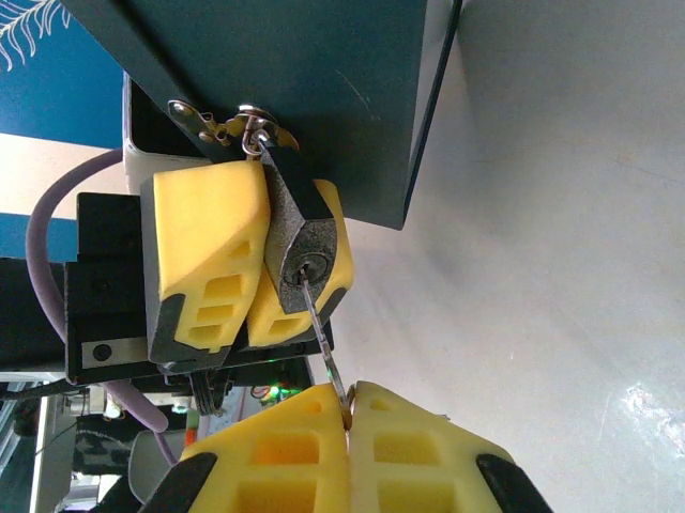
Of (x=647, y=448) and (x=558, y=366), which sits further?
(x=558, y=366)

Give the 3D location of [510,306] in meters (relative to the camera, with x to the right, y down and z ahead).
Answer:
(0.065, 0.019, 0.161)

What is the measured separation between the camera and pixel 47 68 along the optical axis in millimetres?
558

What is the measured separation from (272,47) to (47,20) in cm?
62.9

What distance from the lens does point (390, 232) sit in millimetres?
271

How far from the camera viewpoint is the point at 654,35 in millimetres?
116

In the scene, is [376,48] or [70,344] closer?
[376,48]

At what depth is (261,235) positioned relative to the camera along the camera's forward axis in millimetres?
100

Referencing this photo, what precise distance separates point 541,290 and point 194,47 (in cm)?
13.0

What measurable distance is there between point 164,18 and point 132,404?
0.143 m

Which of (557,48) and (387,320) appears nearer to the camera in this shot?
(557,48)

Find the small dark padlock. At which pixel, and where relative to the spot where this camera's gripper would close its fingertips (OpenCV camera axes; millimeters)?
[303,231], offset (-9, -39, -3)

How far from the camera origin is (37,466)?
0.806 metres

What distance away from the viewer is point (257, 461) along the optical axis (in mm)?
67

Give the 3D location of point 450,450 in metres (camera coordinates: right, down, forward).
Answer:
(0.017, 0.030, 0.065)

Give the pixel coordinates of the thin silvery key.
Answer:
(321, 332)

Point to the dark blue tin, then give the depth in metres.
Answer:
[311, 75], 0.093 metres

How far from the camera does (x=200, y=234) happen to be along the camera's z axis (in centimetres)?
9.8

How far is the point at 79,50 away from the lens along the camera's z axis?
556mm
